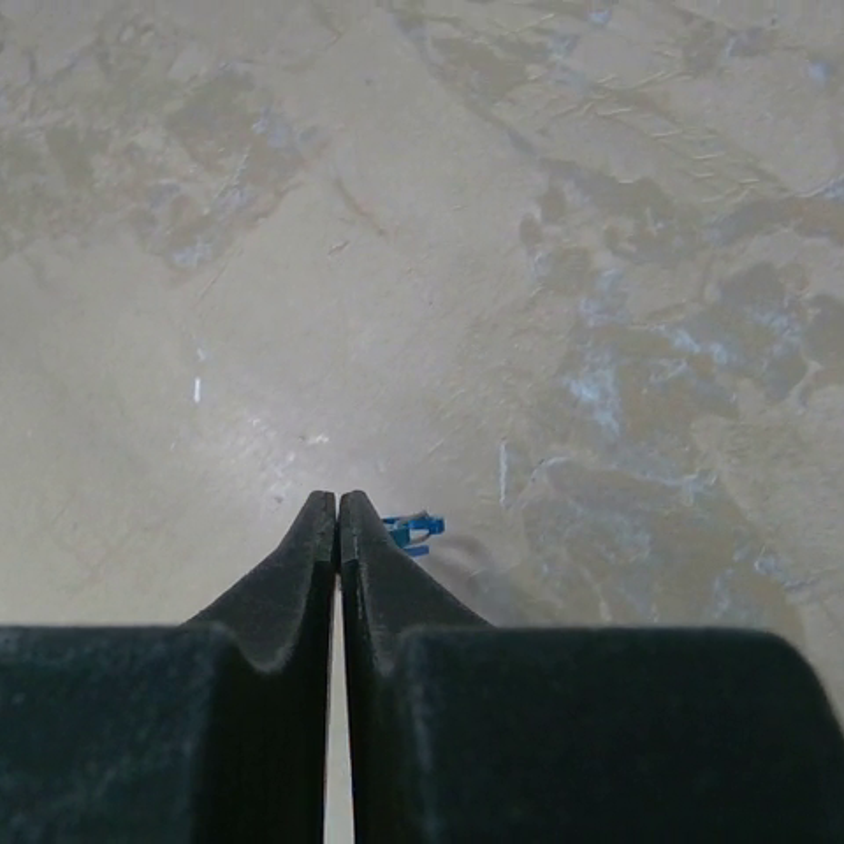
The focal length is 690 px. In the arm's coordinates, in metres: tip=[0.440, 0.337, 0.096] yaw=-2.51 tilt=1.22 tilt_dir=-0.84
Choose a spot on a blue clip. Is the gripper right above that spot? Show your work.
Blue clip: pixel (410, 531)
Spot straight below the gripper: (402, 552)
Error right in the picture ≈ 0.003 m
Error up in the picture ≈ 0.005 m
Picture right, in the arm's axes = (cos(yaw), sin(yaw)) = (cos(-2.51), sin(-2.51)) = (-0.807, -0.590)
Picture up, in the arm's axes = (-sin(yaw), cos(yaw)) = (0.590, -0.807)
Move = error right · picture right + error up · picture up = 0.003 · (-0.807, -0.590) + 0.005 · (0.590, -0.807) = (0.001, -0.006) m
Goal = tip + move = (0.440, 0.337) + (0.001, -0.006) = (0.441, 0.331) m
Distance to move = √(0.001² + (-0.006)²) = 0.006 m
Lined up (within 0.02 m)? 0.006 < 0.02, so yes
